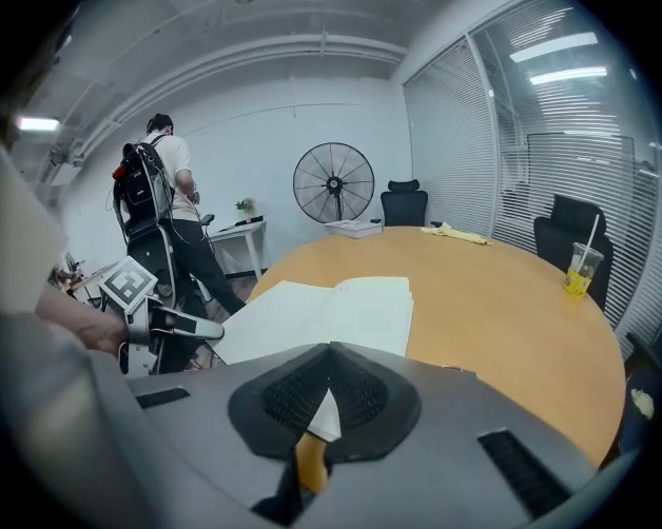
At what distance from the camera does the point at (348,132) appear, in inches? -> 63.7 in
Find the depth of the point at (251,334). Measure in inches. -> 8.6 in
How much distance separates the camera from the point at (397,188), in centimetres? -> 158.6 cm
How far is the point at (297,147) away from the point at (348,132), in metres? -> 0.656 m
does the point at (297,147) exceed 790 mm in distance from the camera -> yes
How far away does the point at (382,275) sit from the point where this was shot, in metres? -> 0.355 m
